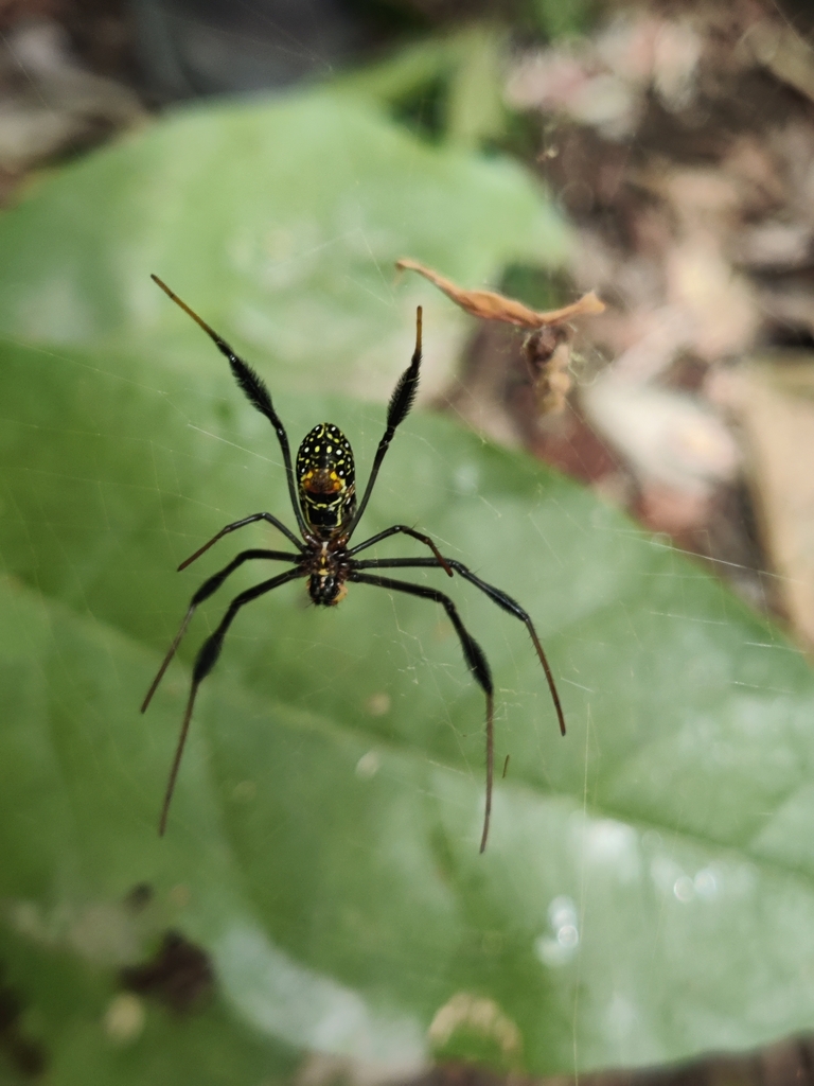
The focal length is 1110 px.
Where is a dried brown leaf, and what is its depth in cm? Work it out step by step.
Location: (502, 303)
Edge pixels: (396, 266), (600, 312)
Apparent span = sqrt((600 - 396)^2 + (312 - 266)^2) = 209 px
Actual span: about 2.5 cm
Depth = focal length * actual span / apparent span = 1110 * 2.5 / 209 = 13.3 cm
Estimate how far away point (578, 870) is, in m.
0.140
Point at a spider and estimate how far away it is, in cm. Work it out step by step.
Location: (332, 548)
Edge pixels: (154, 275), (484, 848)
Apparent span = sqrt((484 - 154)^2 + (848 - 275)^2) = 661 px
Actual span: about 8.7 cm
Depth = focal length * actual span / apparent span = 1110 * 8.7 / 661 = 14.6 cm
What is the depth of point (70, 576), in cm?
14.2
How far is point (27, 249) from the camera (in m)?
0.175
